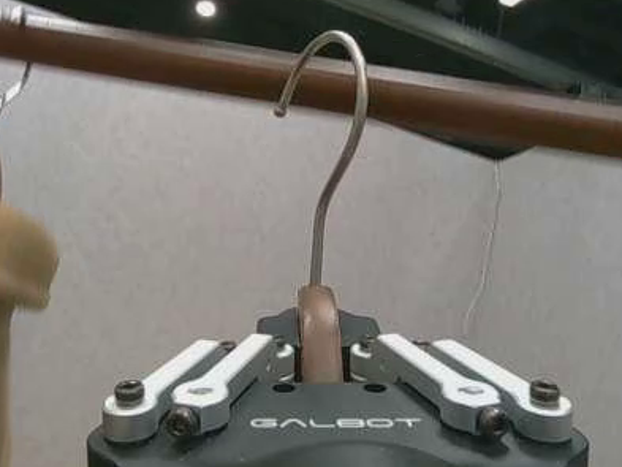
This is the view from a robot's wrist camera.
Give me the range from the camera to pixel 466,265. 5.2 ft
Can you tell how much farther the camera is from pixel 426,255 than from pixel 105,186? 0.8 ft
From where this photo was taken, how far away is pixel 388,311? 4.9 ft
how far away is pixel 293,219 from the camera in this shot 4.7 ft
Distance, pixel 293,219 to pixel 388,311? 1.0 ft
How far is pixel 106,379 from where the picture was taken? 4.2 ft
